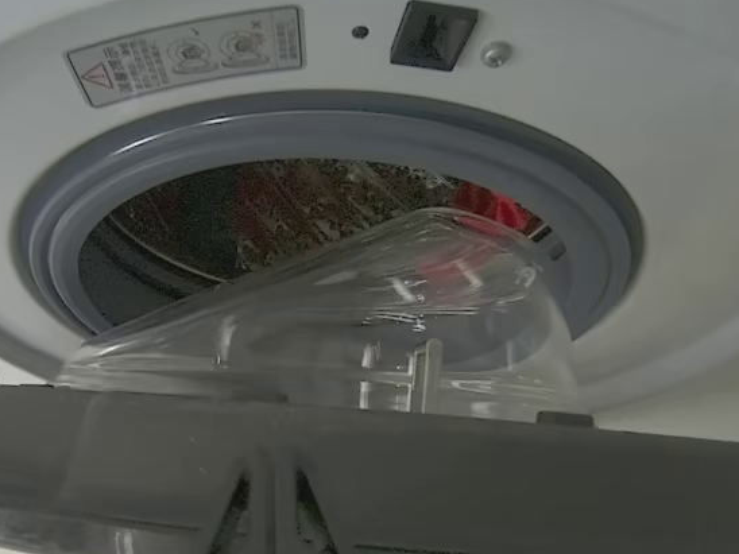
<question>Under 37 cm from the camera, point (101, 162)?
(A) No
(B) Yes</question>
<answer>(B) Yes</answer>
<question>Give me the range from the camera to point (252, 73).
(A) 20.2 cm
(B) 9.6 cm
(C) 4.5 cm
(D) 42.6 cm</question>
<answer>(A) 20.2 cm</answer>
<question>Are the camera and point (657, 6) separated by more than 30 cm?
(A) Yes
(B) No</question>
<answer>(B) No</answer>
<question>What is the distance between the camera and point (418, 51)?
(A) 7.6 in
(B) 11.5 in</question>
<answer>(A) 7.6 in</answer>
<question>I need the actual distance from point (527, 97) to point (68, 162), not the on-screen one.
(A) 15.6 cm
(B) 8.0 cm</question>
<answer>(A) 15.6 cm</answer>
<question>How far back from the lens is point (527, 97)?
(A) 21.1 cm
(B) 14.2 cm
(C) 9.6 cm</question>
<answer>(A) 21.1 cm</answer>
